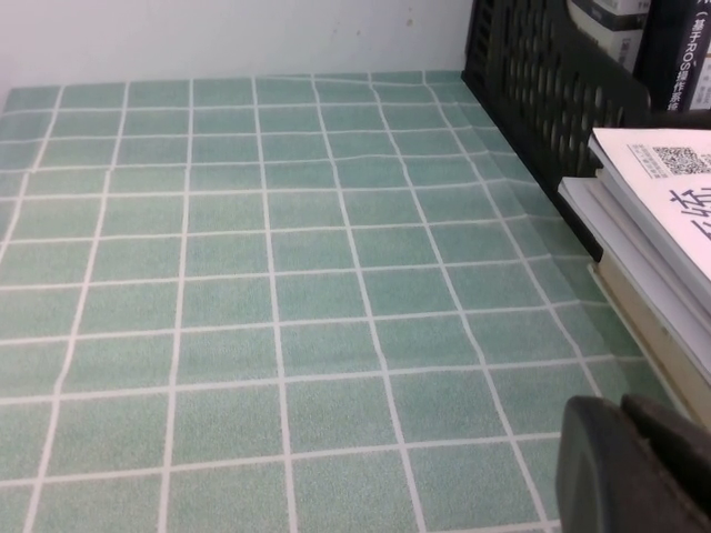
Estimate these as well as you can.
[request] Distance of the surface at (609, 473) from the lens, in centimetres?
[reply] Estimated at 8.8 cm.
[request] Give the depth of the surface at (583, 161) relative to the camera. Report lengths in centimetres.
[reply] Its depth is about 41.5 cm.
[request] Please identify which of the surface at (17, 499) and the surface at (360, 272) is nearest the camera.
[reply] The surface at (17, 499), I think.
